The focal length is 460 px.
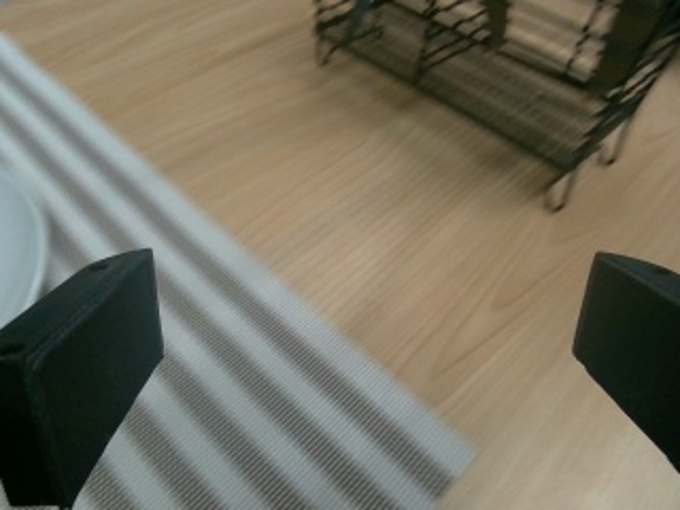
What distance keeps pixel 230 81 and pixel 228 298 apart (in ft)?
0.611

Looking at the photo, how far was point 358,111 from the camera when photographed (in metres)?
0.319

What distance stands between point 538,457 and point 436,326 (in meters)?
0.068

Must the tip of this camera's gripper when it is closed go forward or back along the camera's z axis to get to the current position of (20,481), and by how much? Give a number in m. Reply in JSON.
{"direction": "back", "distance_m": 0.056}

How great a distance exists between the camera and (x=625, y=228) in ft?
0.867

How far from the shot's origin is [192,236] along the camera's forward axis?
24.4 cm

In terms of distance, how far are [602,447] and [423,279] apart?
103mm

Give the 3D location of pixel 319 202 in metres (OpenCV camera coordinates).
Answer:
(-0.012, -0.030, 0.264)

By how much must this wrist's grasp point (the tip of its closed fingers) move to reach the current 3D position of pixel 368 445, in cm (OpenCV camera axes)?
(0.5, 6.9, 7.1)

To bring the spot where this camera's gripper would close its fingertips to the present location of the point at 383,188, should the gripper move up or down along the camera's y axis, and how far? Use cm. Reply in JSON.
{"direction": "up", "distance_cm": 4.7}

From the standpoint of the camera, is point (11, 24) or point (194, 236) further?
point (11, 24)

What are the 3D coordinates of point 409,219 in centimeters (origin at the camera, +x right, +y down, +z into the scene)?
(3.8, -2.0, 26.0)

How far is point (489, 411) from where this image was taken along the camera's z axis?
197mm

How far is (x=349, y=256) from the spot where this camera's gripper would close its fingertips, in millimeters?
129

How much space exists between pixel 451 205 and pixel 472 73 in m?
0.141

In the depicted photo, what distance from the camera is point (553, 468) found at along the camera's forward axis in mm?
184

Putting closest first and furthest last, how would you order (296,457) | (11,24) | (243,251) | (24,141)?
(296,457) < (243,251) < (24,141) < (11,24)

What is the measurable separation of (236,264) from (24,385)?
18.1cm

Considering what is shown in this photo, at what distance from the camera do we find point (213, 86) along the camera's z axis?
330 millimetres

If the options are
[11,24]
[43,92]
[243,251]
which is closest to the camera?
[243,251]

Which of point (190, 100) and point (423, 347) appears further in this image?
point (190, 100)

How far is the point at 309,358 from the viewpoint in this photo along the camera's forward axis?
206 millimetres

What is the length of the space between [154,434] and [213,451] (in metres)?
0.025

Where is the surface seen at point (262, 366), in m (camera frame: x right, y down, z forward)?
(-0.034, 0.049, 0.203)

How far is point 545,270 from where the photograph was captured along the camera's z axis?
24.3 cm

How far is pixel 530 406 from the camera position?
0.199m
